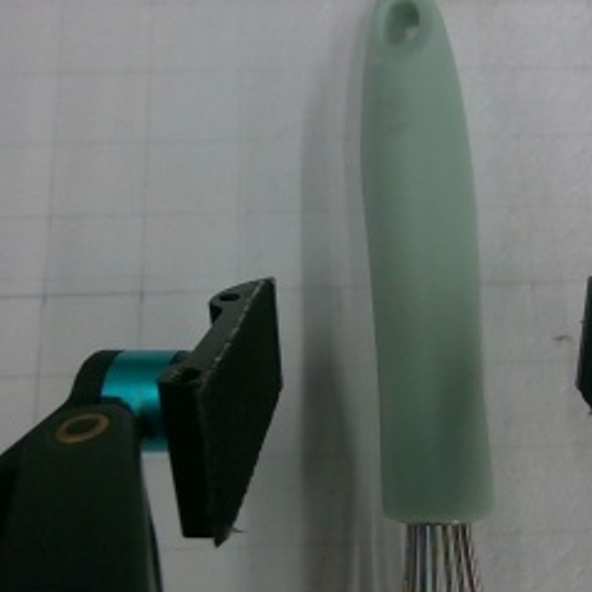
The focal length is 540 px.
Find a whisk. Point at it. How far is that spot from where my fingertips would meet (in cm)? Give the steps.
Where the fingertips would meet: pixel (417, 326), depth: about 11.2 cm
Whisk: pixel (420, 203), depth: about 11.2 cm
Ahead = object depth - fingertip depth = 11.2 - 11.2 = 0.0 cm
Right of the fingertips: about 0.1 cm
Down from the fingertips: about -2.6 cm
Distance = sqrt(ahead^2 + right^2 + down^2) = sqrt(0.0^2 + 0.1^2 + (-2.6)^2) = 2.6 cm
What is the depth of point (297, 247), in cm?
13.3
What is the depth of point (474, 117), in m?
0.141
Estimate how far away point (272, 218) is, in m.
0.134
